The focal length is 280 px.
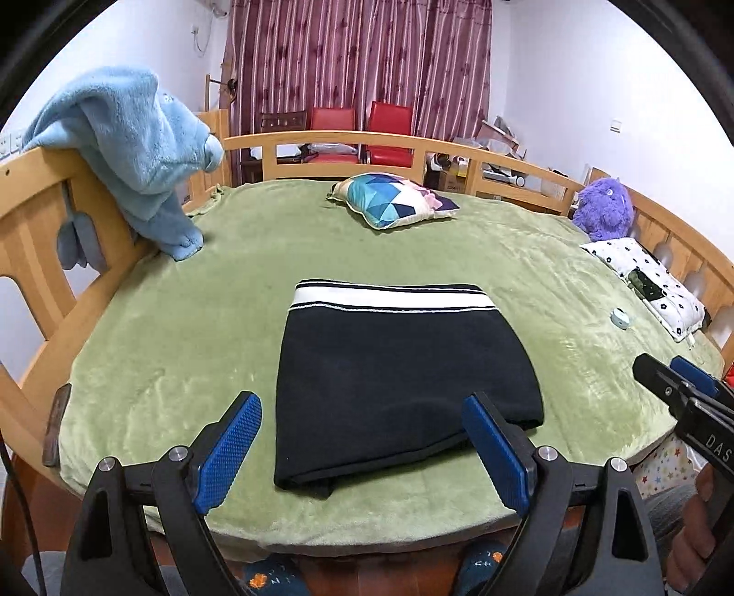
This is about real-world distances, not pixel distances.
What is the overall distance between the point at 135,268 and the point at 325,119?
78.96 inches

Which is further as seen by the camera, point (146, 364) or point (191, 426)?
point (146, 364)

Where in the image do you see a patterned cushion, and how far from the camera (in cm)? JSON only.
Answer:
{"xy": [395, 202], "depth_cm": 76.8}

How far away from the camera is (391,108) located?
1832 millimetres

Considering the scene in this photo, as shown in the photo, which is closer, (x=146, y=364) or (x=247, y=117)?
(x=146, y=364)

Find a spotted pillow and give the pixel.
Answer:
(642, 275)

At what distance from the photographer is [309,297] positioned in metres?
0.410

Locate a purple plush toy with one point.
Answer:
[604,209]

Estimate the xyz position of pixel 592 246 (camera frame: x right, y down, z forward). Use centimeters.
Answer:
(106.8, -33.8, 95.7)

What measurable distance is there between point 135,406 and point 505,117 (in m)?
3.163

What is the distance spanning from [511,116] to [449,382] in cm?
282.1

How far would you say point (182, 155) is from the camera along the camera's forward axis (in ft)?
1.439

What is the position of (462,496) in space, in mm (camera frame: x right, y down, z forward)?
(110, 196, 254)

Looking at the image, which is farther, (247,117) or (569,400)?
(247,117)

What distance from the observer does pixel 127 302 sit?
0.448 metres

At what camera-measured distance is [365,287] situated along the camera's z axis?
1.435ft

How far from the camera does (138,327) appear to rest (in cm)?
40.0

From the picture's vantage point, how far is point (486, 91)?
5.991 ft

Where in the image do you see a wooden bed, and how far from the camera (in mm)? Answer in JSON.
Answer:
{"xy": [349, 138], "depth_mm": 1009}

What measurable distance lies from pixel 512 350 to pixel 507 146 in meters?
2.250

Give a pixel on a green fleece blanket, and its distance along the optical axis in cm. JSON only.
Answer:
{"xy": [256, 284], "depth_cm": 52.9}

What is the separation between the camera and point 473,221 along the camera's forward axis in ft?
3.080

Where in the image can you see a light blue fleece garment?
[134, 147]
